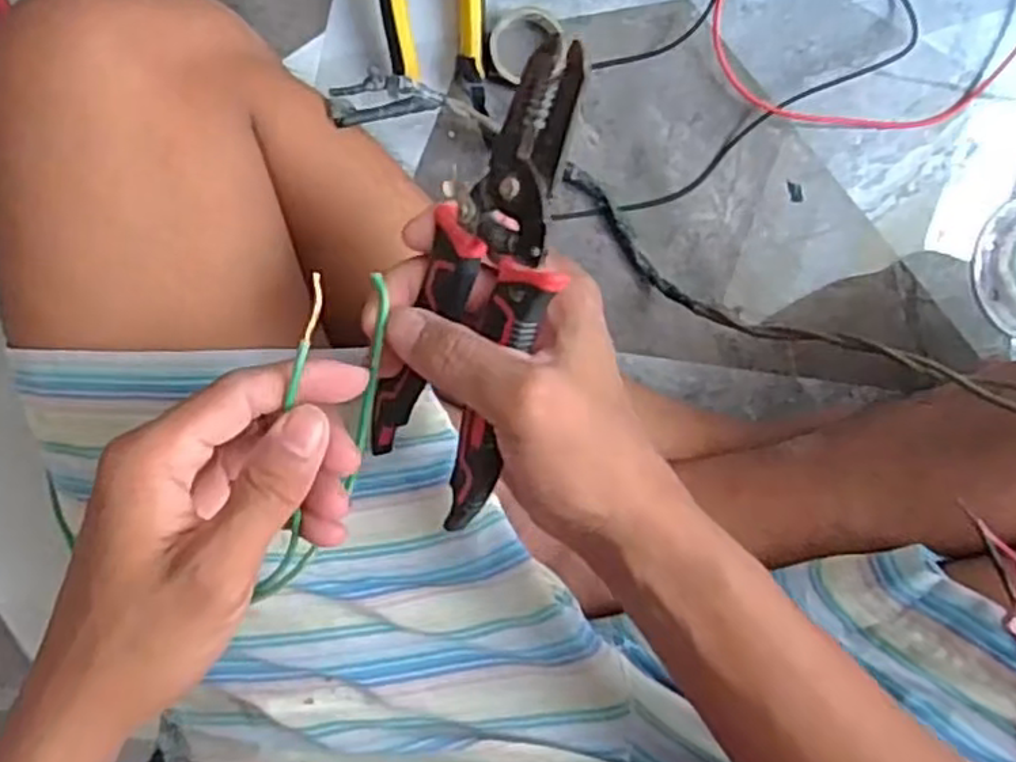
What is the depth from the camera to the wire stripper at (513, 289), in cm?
30.1
